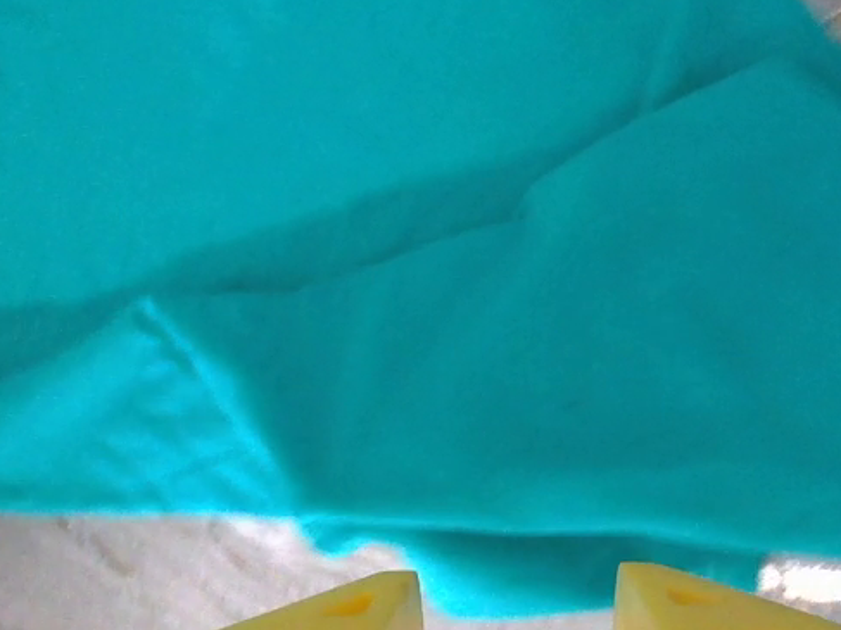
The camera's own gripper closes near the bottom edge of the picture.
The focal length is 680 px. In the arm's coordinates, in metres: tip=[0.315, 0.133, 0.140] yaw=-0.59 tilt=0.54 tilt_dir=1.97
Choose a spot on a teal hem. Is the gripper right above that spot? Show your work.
Teal hem: pixel (544, 560)
Spot straight below the gripper: (686, 419)
Offset right in the picture ≈ -0.042 m
Offset up in the picture ≈ -0.047 m
Picture right, in the arm's axes = (cos(yaw), sin(yaw)) = (cos(-0.59), sin(-0.59)) = (0.831, -0.556)
Picture up, in the arm's axes = (-sin(yaw), cos(yaw)) = (0.556, 0.831)
Move = offset right * picture right + offset up * picture up = -0.042 * (0.831, -0.556) + (-0.047) * (0.556, 0.831) = (-0.061, -0.016) m
New position = tip + move = (0.315, 0.133) + (-0.061, -0.016) = (0.254, 0.117) m
Distance to move = sqrt((-0.061)^2 + (-0.016)^2) = 0.063 m
Lined up (within 0.02 m)? 0.063 >= 0.02, so no
